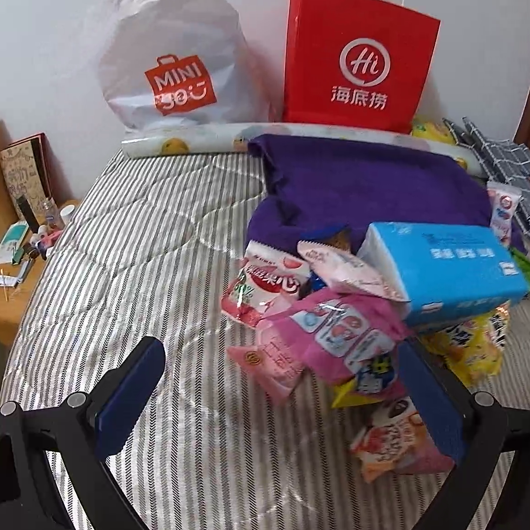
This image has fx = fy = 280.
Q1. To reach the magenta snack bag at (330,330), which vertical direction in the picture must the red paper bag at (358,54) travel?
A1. Down

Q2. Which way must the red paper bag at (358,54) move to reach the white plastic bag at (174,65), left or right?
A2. Left

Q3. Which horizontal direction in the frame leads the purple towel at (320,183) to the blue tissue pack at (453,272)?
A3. Right

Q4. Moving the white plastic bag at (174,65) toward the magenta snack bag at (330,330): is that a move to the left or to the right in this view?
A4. Right

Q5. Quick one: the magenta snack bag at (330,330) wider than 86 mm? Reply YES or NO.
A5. NO

